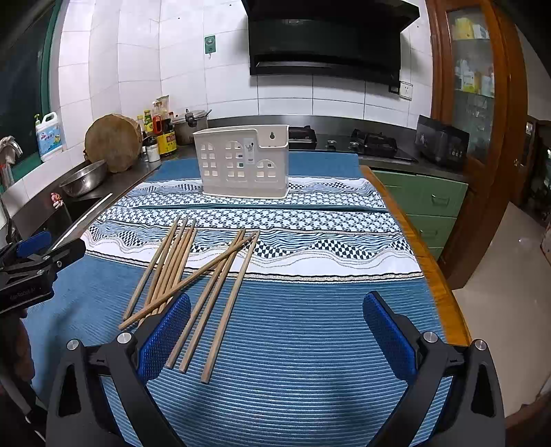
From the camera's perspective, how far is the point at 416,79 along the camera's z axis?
2.834 ft

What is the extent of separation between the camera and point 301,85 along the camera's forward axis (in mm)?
1029

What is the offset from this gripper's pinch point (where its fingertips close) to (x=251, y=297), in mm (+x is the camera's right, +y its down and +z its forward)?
(-28, 38, 113)

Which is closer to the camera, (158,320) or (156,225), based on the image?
(158,320)

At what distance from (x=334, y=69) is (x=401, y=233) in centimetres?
110.6

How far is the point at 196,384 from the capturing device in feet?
0.504

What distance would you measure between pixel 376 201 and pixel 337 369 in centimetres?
33.1

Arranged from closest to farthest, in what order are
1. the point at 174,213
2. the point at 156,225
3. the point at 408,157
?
the point at 156,225 → the point at 174,213 → the point at 408,157

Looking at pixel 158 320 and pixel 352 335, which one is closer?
pixel 158 320

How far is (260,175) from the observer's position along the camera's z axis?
0.402 m

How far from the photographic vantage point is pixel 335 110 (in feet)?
3.613

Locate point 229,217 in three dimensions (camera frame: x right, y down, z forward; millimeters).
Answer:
(-81, -31, 378)

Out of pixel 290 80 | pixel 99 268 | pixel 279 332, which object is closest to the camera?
pixel 279 332

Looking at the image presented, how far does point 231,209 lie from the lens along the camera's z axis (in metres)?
0.407

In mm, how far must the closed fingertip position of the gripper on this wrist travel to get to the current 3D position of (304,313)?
110

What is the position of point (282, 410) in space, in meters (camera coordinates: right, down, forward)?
(0.007, 0.152, 0.136)

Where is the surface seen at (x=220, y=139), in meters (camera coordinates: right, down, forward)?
(-0.104, -0.183, 0.372)

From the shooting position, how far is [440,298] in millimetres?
210

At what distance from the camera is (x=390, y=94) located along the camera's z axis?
0.976m

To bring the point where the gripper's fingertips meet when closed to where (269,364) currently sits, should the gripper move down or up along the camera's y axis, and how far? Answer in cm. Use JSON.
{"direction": "down", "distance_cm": 8.8}

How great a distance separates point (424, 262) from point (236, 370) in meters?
0.301

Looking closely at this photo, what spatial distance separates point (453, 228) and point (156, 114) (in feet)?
5.711

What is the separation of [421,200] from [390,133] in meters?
0.560

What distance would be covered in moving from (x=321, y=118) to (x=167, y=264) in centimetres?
120.5

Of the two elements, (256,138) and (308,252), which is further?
(256,138)

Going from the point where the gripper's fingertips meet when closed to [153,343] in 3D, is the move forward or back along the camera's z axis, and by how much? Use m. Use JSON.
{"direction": "back", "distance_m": 0.065}

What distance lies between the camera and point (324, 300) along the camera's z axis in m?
0.233
